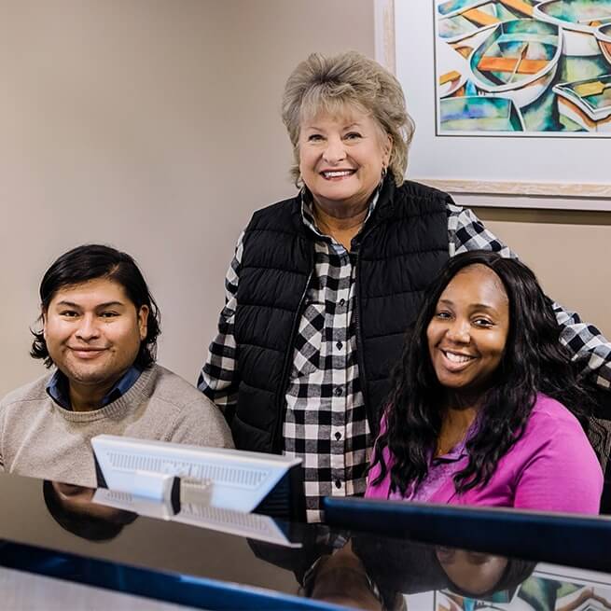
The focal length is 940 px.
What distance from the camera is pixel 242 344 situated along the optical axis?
7.45ft

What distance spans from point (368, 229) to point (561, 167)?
642mm

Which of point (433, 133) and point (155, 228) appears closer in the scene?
point (433, 133)

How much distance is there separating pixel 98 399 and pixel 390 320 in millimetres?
668

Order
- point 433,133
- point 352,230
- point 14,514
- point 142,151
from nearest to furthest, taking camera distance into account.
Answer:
point 14,514
point 352,230
point 433,133
point 142,151

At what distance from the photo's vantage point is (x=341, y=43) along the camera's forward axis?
276 centimetres

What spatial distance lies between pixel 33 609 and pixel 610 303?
1.82 m

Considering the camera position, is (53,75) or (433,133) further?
(53,75)

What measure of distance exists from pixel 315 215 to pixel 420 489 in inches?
30.4

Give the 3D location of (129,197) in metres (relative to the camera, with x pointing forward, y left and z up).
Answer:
(3.18, 0.60, 0.37)

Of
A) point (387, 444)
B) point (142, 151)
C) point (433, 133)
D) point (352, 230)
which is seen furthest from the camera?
point (142, 151)

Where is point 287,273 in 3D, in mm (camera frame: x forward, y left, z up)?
(2199, 42, 74)

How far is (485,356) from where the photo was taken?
1.69 metres

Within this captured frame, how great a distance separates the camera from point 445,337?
68.0 inches

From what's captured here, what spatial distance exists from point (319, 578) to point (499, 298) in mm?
839

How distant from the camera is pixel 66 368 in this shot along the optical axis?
6.61 feet

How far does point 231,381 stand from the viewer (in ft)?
7.68

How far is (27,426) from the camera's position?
82.1 inches

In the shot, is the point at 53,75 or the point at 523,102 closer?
the point at 523,102

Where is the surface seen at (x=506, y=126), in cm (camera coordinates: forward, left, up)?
(251, -54, 48)

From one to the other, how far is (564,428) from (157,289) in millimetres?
1864

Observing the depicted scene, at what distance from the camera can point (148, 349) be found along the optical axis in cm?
215

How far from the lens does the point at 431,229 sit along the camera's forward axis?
2.13 m
